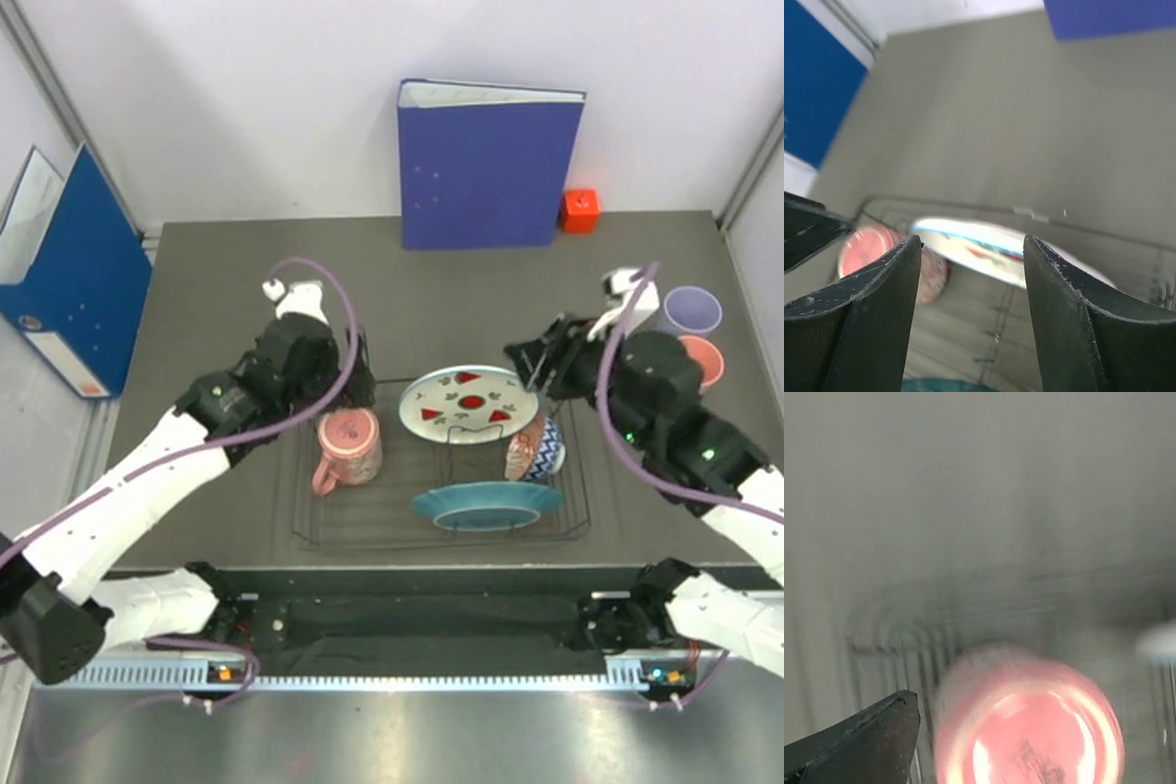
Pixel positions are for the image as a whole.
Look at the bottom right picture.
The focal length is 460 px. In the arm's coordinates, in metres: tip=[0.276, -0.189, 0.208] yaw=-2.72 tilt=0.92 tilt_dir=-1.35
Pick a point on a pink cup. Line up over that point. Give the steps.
Pink cup: at (1028, 765)
Going straight down, the gripper lands at: (1023, 689)
Offset right in the picture ≈ 0.004 m
Offset up in the picture ≈ -0.035 m
Picture right, in the arm's axes = (cos(yaw), sin(yaw)) = (cos(-2.72), sin(-2.72)) = (-0.912, -0.409)
Picture up, in the arm's axes = (-sin(yaw), cos(yaw)) = (0.409, -0.912)
Move = offset right · picture right + offset up · picture up = 0.004 · (-0.912, -0.409) + (-0.035) · (0.409, -0.912) = (-0.018, 0.030) m
Goal = tip + move = (0.276, -0.189) + (-0.018, 0.030) = (0.258, -0.159) m
Distance to move = √((-0.018)² + 0.030²) = 0.035 m
Lined up already (within 0.02 m)? 0.035 ≥ 0.02, so no
